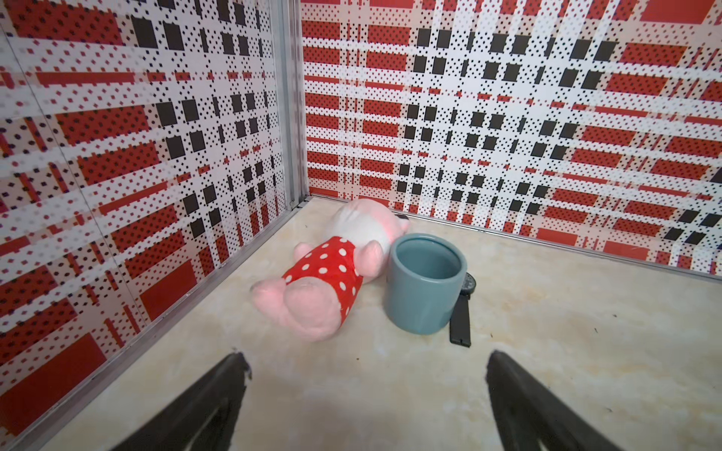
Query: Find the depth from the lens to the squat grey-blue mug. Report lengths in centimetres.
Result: I'd say 29.3 centimeters.
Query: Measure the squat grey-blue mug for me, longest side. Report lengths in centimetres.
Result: I'd guess 10.0 centimeters.
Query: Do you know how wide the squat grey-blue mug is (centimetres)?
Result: I'd put it at 7.0 centimeters.
